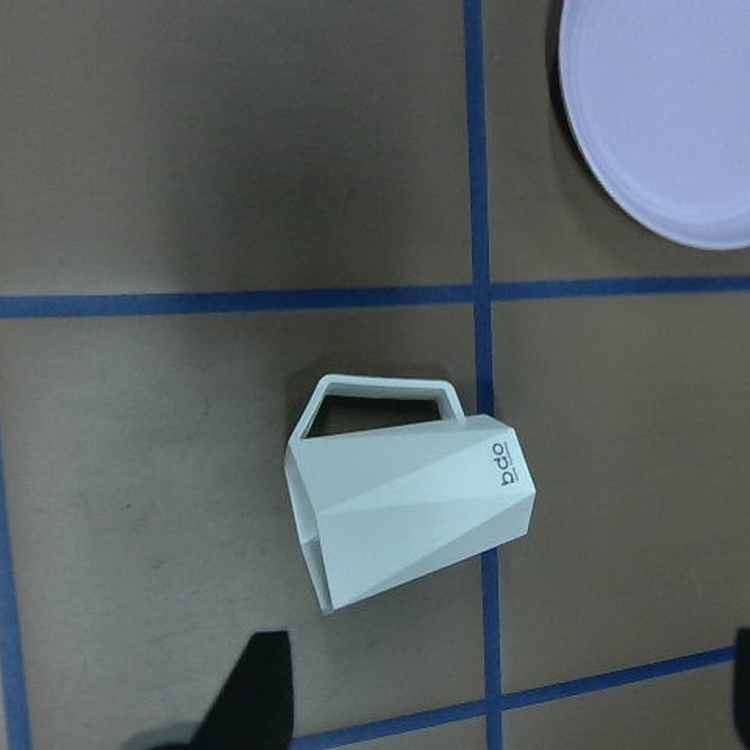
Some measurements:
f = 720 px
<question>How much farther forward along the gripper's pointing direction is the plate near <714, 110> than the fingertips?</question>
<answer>282 millimeters more.</answer>
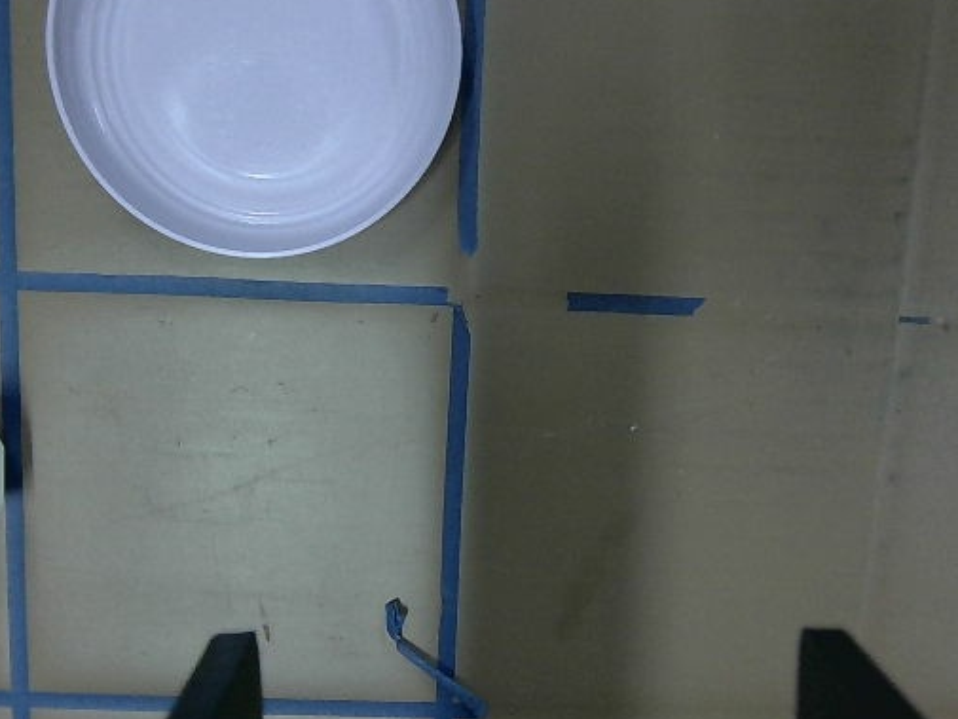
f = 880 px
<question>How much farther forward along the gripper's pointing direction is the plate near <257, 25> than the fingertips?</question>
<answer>301 millimeters more.</answer>
